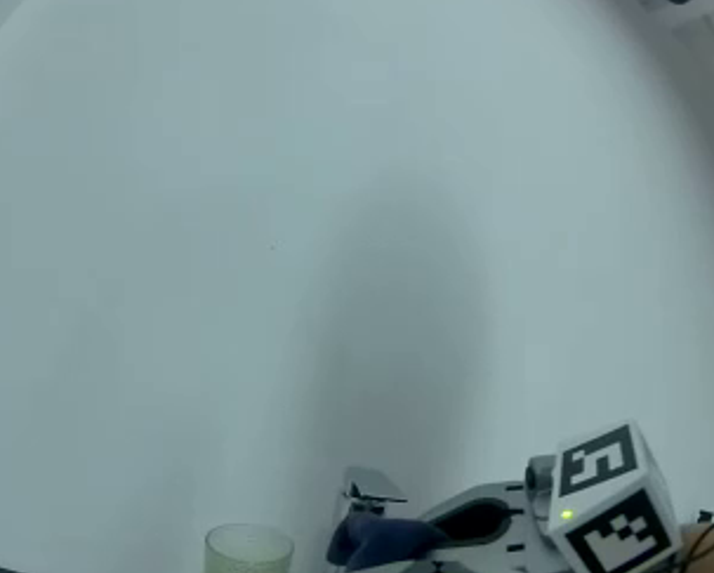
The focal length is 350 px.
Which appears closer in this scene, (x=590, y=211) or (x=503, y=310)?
(x=503, y=310)

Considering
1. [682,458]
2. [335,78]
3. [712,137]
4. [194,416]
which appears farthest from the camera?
[712,137]

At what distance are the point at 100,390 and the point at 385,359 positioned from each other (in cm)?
30.3

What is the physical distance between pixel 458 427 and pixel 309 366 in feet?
0.697

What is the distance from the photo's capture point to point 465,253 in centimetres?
47.4

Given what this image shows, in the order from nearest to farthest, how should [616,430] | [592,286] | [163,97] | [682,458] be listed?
[616,430]
[163,97]
[592,286]
[682,458]

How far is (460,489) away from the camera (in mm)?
410

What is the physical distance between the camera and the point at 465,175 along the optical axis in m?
0.498

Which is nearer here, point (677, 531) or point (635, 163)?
point (677, 531)

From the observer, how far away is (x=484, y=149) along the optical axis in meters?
0.519

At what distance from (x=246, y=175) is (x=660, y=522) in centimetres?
46.7

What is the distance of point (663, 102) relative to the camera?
0.846 metres

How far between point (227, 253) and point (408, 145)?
0.266 meters

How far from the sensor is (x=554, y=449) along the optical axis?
1.568ft

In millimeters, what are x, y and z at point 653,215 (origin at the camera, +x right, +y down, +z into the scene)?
(693, -214, 697)

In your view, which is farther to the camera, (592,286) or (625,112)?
(625,112)

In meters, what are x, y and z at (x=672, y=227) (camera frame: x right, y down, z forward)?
(0.804, -0.208, 0.734)

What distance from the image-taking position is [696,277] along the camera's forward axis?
30.13 inches

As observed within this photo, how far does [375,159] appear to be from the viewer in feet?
1.489

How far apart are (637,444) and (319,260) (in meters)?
0.348

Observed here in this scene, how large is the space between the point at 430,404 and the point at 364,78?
0.434 meters

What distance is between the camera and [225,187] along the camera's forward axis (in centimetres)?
39.0

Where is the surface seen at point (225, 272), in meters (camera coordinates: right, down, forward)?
(-0.135, -0.017, 0.374)
